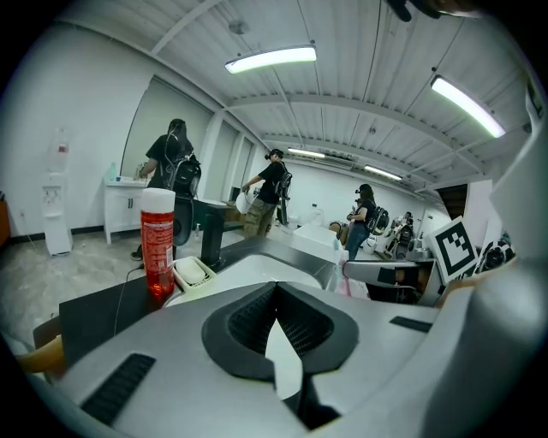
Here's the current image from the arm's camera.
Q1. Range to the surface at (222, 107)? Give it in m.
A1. about 2.340 m

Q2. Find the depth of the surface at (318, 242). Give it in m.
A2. about 1.720 m

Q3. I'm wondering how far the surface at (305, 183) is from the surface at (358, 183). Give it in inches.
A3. about 76.2 in

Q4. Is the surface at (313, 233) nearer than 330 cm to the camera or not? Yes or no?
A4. yes

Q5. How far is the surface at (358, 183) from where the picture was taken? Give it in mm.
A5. about 4068 mm

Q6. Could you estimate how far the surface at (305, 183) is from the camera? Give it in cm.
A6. about 471.2 cm

